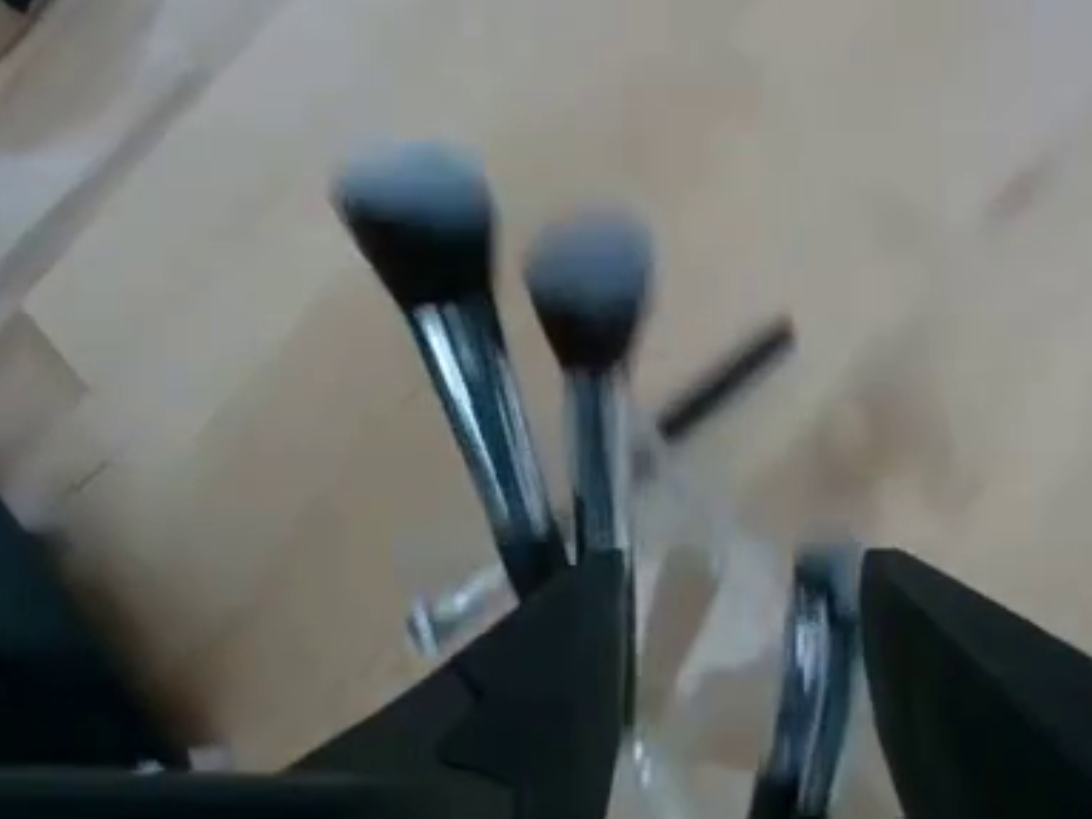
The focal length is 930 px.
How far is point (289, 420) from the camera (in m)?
0.287
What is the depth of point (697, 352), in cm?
25.7
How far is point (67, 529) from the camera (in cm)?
29.9
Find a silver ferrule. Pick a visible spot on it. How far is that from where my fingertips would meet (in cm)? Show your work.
Where the fingertips would meet: pixel (716, 588), depth ≈ 11.0 cm
Silver ferrule: pixel (454, 329), depth ≈ 14.7 cm
Forward = object depth - fingertip depth = 14.7 - 11.0 = 3.7 cm
Right of the fingertips ≈ -3.8 cm
Down from the fingertips ≈ -3.4 cm
Straight-line distance = √(forward² + right² + down²) = √(3.7² + (-3.8)² + (-3.4)²) = 6.3 cm
